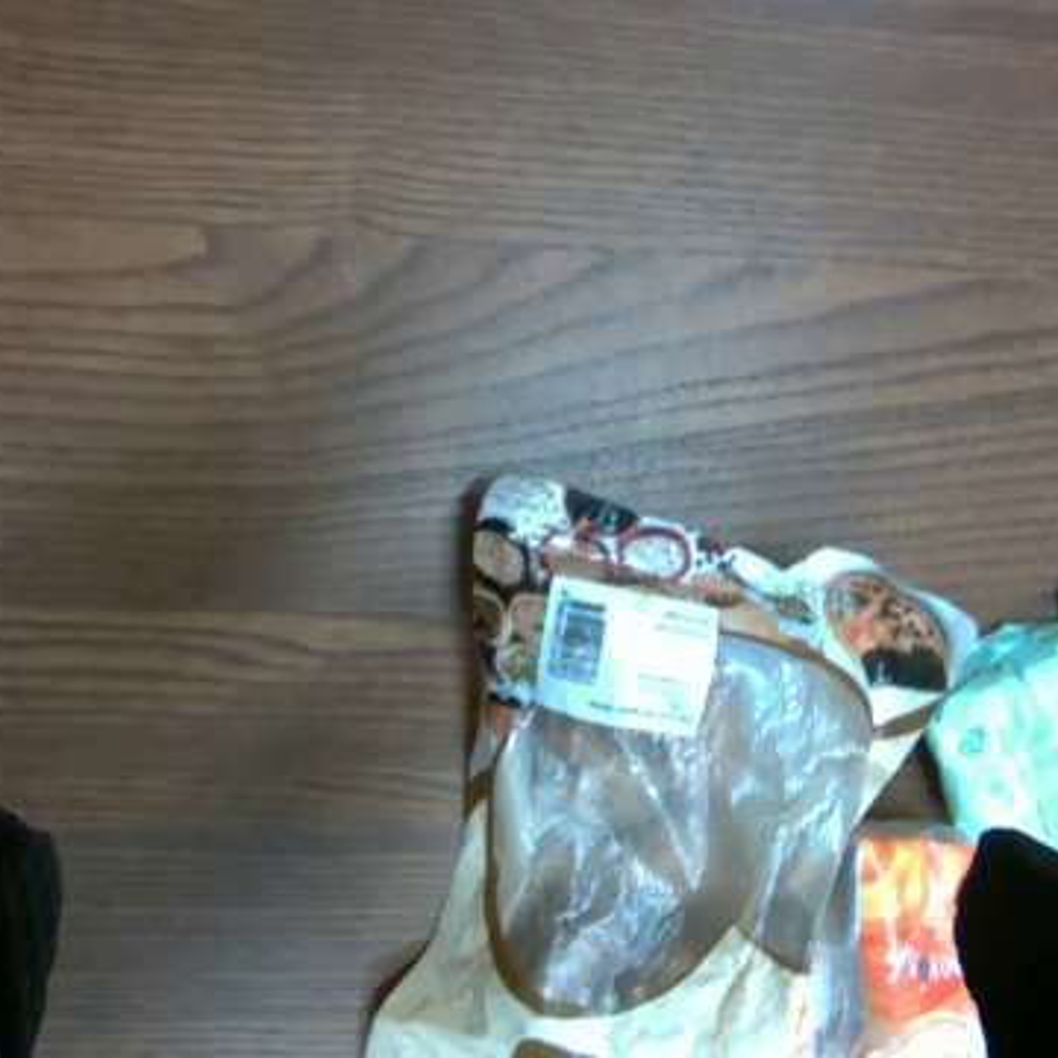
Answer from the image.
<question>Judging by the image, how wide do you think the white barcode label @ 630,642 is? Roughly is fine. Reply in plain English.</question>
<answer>Side to side, the width of the white barcode label @ 630,642 is about 47 mm.</answer>
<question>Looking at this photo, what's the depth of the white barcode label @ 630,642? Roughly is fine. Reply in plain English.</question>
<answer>The white barcode label @ 630,642 sits 271 mm from the camera.</answer>
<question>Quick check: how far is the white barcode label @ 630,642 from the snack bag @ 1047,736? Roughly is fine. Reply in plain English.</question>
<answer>The direct distance between the white barcode label @ 630,642 and the snack bag @ 1047,736 works out to 153 mm.</answer>
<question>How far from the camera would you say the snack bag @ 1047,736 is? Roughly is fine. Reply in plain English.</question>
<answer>As far as I can tell, the snack bag @ 1047,736 is 312 mm from the camera.</answer>
